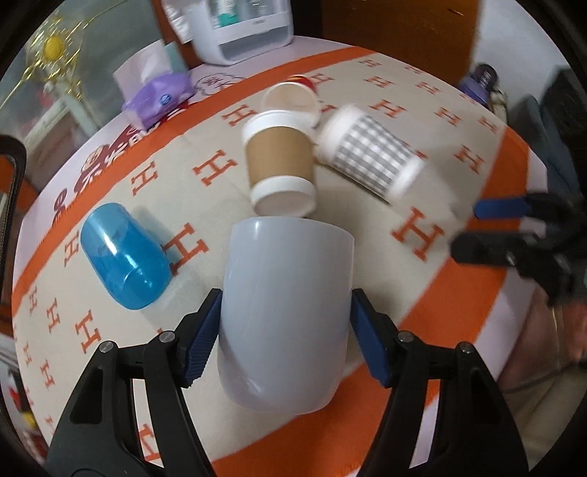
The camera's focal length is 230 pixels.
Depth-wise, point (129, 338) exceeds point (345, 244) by 6 cm.
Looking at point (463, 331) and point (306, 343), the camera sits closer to point (306, 343).
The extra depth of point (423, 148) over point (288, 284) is 16 cm.
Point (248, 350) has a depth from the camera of 9 cm.
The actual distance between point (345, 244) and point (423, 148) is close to 24 cm.
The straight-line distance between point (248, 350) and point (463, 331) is 19 cm.
